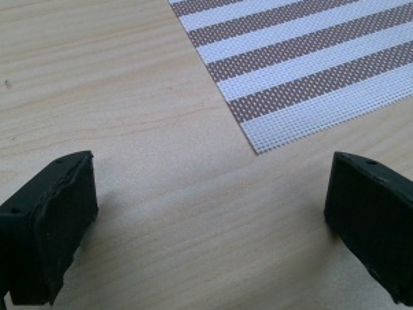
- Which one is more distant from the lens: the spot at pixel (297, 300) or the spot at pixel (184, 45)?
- The spot at pixel (184, 45).
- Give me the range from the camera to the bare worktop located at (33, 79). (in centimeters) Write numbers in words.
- Thirteen centimetres.
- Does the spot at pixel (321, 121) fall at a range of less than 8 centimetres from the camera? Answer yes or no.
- No.
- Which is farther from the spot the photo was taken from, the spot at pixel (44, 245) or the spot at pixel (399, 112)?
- The spot at pixel (399, 112).
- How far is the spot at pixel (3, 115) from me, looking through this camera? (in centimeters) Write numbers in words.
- Twelve centimetres.
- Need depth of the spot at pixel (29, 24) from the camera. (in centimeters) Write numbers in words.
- Fourteen centimetres.
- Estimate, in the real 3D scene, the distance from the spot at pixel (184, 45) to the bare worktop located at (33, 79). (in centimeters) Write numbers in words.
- Seven centimetres.
